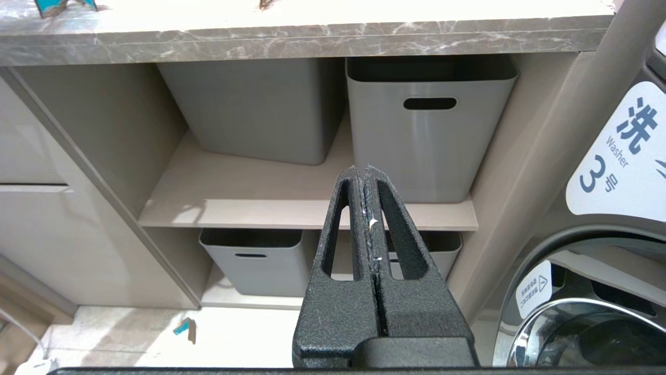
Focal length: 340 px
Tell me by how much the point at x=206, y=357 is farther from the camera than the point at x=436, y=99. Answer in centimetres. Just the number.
43.4
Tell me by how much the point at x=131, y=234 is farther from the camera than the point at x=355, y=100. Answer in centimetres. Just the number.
21.0
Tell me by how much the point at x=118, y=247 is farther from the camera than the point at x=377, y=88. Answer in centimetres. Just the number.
28.0
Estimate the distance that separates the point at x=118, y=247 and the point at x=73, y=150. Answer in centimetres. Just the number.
29.9
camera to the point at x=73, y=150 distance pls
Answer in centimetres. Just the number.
57.0
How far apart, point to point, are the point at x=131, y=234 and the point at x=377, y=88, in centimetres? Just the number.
61.1
